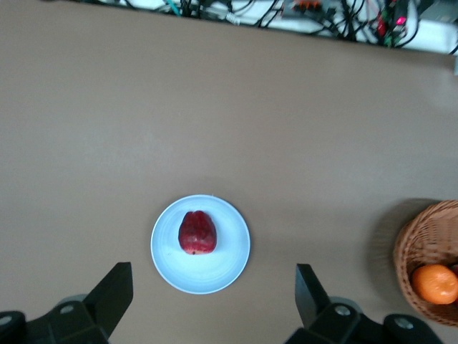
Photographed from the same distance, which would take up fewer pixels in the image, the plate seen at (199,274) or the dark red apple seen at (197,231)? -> The dark red apple
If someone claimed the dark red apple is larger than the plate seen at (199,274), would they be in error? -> Yes
